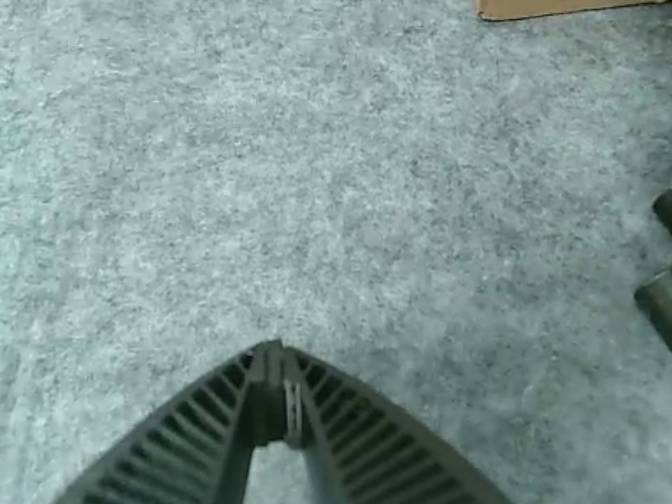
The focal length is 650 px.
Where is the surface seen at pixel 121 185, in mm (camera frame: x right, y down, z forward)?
(-69, -22, 209)

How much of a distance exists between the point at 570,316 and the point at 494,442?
0.143ft

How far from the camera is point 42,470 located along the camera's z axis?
16.9cm

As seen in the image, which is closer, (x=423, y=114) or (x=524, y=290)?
(x=524, y=290)

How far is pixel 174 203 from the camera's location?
20.6 centimetres

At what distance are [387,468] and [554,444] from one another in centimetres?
9.5

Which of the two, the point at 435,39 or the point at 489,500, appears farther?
the point at 435,39

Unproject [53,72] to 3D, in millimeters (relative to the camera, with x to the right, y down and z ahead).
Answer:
(-101, -64, 231)

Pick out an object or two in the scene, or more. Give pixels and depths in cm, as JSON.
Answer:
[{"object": "grey felt-covered counter", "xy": [154, 120], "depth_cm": 22.1}]

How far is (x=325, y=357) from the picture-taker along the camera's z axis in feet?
0.598

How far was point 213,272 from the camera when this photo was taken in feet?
0.639

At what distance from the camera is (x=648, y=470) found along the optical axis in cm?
16.8

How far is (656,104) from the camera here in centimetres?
22.2

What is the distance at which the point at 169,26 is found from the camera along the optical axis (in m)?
0.241

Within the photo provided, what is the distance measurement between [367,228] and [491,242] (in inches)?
1.49

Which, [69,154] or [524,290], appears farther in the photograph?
[69,154]

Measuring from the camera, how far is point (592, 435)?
17.2 cm

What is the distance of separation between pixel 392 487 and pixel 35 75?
20.6cm
